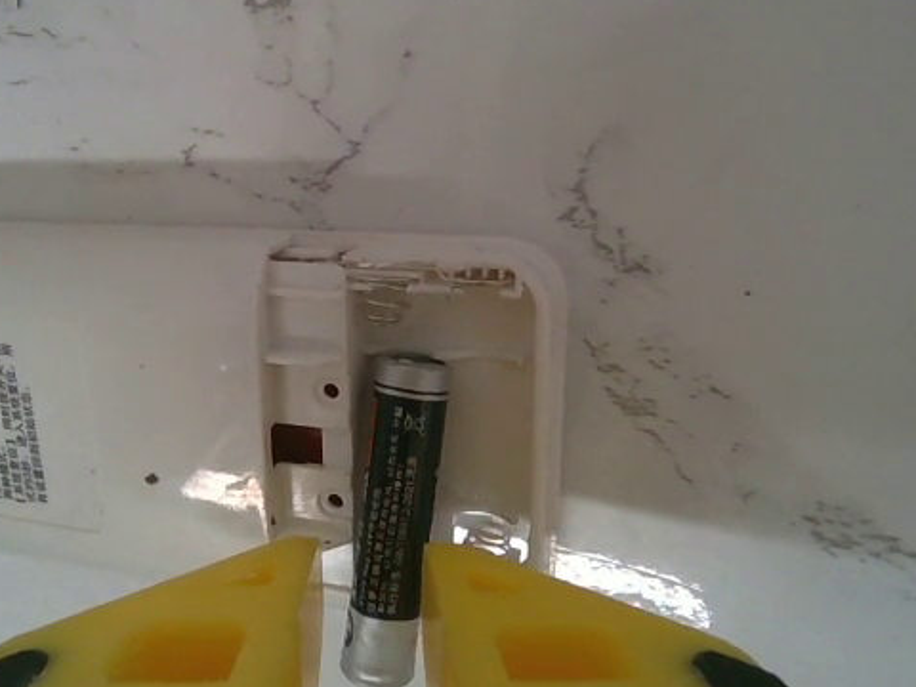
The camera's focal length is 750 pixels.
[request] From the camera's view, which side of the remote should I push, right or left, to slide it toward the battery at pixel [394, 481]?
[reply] Left.
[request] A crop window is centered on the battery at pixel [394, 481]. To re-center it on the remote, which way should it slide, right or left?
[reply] Left.
